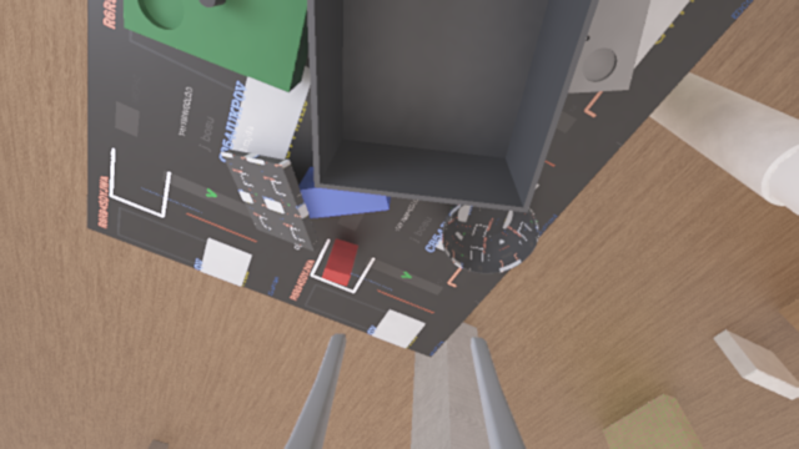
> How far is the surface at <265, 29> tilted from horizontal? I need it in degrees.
0
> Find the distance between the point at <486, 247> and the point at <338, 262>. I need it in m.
0.210
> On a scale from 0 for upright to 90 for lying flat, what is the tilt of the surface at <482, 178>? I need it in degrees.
0
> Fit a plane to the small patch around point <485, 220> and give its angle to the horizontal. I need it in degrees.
0
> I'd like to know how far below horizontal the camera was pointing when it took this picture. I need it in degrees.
55
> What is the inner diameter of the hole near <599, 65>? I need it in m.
0.034
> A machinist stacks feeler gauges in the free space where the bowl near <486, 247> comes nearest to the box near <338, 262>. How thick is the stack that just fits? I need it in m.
0.132
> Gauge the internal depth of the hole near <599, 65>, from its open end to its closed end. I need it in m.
0.007
